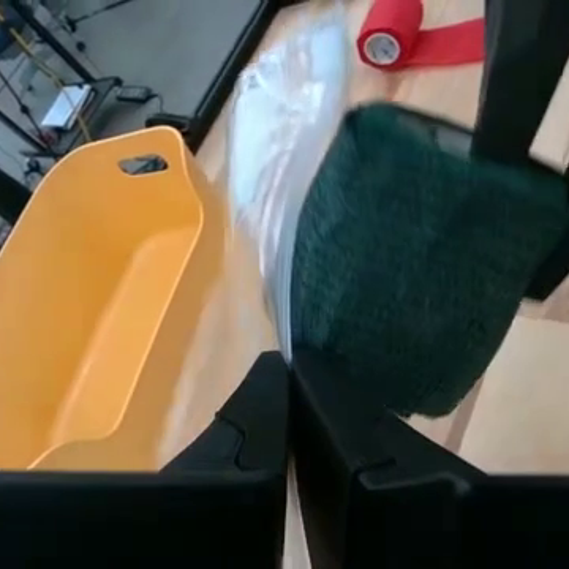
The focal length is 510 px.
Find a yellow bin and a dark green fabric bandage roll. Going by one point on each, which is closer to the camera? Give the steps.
Yellow bin: at (49, 392), depth ≈ 45.6 cm
Dark green fabric bandage roll: at (432, 226), depth ≈ 8.5 cm
Depths: 8.5 < 45.6
Closer: dark green fabric bandage roll
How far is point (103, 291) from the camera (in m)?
0.499
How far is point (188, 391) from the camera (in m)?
0.375
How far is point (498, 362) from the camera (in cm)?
28.5
